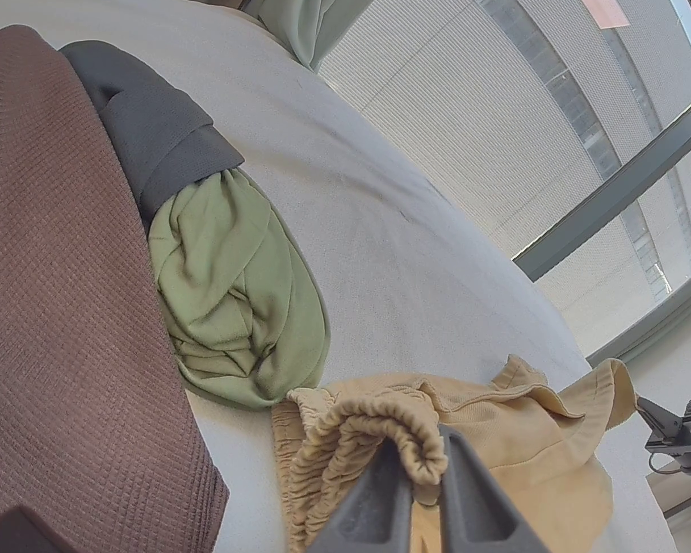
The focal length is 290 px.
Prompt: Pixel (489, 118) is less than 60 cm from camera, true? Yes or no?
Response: no

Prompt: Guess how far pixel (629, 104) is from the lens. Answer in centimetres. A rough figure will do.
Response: 77 cm

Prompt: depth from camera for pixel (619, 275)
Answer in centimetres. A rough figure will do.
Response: 115 cm

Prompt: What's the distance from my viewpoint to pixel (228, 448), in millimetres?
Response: 119 mm

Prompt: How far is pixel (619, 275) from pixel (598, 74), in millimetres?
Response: 1062 mm

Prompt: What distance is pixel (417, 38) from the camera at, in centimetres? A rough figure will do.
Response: 83 cm

